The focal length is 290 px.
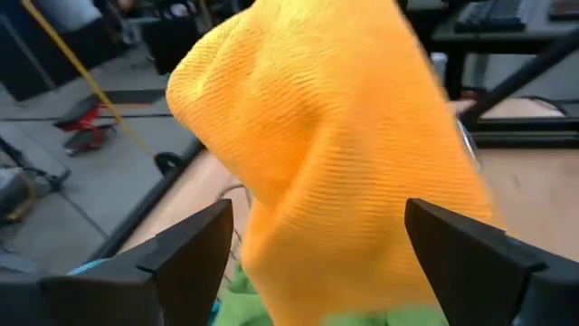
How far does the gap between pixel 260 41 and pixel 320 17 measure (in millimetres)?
29

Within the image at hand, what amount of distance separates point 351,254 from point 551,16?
964 millimetres

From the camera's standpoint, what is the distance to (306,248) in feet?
0.415

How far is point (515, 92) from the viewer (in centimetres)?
44.2

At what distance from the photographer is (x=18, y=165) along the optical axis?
2.521 metres

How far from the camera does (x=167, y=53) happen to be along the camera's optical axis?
13.548 ft

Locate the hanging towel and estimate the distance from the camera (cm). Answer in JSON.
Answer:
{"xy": [335, 155], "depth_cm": 11.8}

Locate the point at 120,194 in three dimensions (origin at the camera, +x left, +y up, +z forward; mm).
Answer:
(1287, -213, 2189)

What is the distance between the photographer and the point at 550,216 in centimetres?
38.2

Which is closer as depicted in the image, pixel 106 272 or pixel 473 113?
pixel 106 272

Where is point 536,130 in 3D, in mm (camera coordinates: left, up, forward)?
(-419, 60, 498)

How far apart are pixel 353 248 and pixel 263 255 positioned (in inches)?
1.56

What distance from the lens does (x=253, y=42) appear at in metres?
0.128

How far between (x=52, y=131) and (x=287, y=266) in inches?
167.34

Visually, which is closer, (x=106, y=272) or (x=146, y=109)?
(x=106, y=272)

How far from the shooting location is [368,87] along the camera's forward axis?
0.124 metres

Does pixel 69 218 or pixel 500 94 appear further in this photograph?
pixel 69 218

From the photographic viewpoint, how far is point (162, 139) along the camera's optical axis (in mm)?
2758
